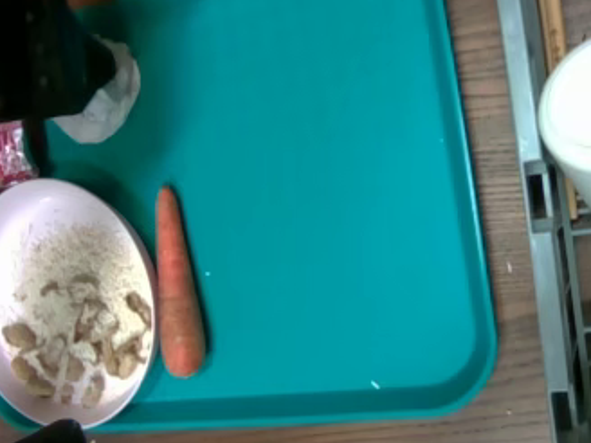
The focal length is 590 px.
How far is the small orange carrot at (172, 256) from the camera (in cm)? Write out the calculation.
True size ≈ 13.0 cm
Edges: (165, 186), (186, 377)
Size in the image = sqrt((186 - 165)^2 + (377 - 186)^2) = 192 px
Depth = focal length * true size / size in the image = 590 * 13.0 / 192 = 39.9 cm
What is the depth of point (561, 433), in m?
0.245
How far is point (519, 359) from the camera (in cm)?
34.3
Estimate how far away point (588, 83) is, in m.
0.218
